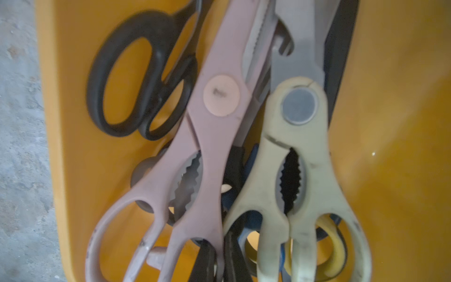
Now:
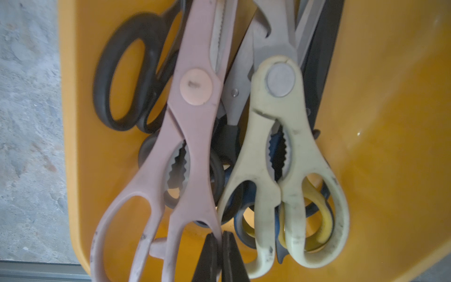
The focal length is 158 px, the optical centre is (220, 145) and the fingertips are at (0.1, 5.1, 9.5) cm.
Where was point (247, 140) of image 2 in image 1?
[255, 168]
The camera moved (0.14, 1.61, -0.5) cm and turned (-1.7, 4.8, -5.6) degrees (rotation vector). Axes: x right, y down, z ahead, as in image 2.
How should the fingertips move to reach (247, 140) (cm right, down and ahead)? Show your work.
In image 1: (255, 168)
Lens distortion: small
With the camera's turn undone = (255, 168) rotated by (1.7, -4.8, 5.6) degrees = (239, 166)
Parallax in y = 166 - 140 = 26 px
Pixels from centre = 166 - 145 = 21 px
Depth = (focal length × move down - pixels from centre × move ahead) / parallax = (158 × 1.61 - 21 × (-0.5)) / 26 = (254.38 - (-10.5)) / 26 = 264.88 / 26 = 10.2 cm
Right of the camera = (x - centre x) × depth / focal length = (247 - 220) × 10.2 / 158 = 1.7 cm
Down from the camera = (y - centre y) × depth / focal length = (140 - 145) × 10.2 / 158 = -0.3 cm
From the fingertips = (right, down, depth) - fingertips = (1.7, -0.3, 10.2) - (0.1, 5.1, 9.5) = (1.6, -5.4, 0.7) cm
Between the fingers? no
